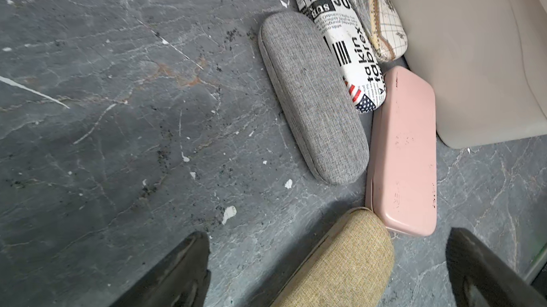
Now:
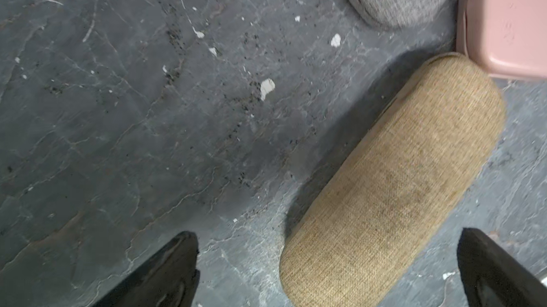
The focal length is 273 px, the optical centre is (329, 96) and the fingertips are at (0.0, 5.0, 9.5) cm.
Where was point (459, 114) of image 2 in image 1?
[369, 252]
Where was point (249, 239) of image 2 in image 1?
out of view
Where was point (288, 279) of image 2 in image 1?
out of view
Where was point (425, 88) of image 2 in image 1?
[349, 230]
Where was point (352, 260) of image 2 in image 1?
out of view
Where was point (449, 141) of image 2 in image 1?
[363, 273]
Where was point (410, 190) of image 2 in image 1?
out of view
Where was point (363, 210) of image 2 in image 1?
out of view
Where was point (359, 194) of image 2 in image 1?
out of view
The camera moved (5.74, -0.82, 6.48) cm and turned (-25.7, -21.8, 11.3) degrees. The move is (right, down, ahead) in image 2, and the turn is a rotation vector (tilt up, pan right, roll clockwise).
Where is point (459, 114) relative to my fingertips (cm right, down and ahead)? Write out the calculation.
In image 1: (369, 252)
Lens distortion: small
Corrected for the turn = (369, 252) rotated by (25.7, 21.8, -11.3) degrees = (494, 105)
Disparity in x = 494 - 459 = 35 px
Pixels from centre = 494 - 329 = 165 px
Depth = (focal length * move right - pixels from centre * move ahead) / disparity = (273 * 5.74 - 165 * 6.48) / 35 = (1567.02 - 1069.2) / 35 = 497.82 / 35 = 14.2 cm
Right of the camera = (x - centre x) * depth / focal length = (459 - 329) * 14.2 / 273 = 6.8 cm
Down from the camera = (y - centre y) * depth / focal length = (114 - 96) * 14.2 / 273 = 0.9 cm
Offset = (right, down, depth) - fingertips = (6.8, 0.9, 14.2) - (0.0, 5.0, 9.5) = (6.8, -4.1, 4.7) cm
Between the fingers? no
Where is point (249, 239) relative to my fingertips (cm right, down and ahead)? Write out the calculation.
In image 1: out of view, so can't triangulate
Depth ≈ 17.0 cm
Right of the camera ≈ -5.0 cm
Down from the camera ≈ 8.3 cm
Offset = (right, down, depth) - fingertips = (-5.0, 8.3, 17.0) - (0.0, 5.0, 9.5) = (-5.0, 3.3, 7.5) cm
Between the fingers? no
